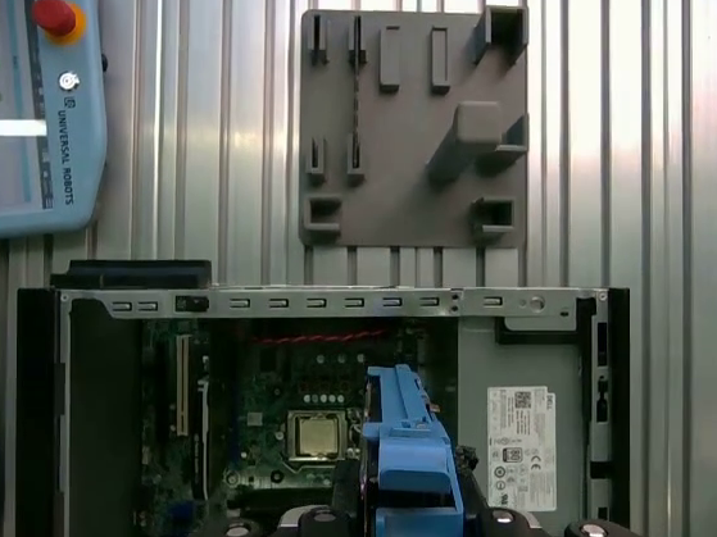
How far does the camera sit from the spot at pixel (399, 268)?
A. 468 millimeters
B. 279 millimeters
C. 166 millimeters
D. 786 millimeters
A.
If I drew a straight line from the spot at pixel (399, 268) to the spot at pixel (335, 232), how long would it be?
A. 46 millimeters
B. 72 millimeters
B.
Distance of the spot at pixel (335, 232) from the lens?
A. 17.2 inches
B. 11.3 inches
A.
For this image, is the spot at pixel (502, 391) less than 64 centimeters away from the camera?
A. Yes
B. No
A.
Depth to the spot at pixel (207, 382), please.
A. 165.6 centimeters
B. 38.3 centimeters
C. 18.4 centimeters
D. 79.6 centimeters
B.
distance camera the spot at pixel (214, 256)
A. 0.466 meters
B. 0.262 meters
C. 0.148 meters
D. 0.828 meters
A.
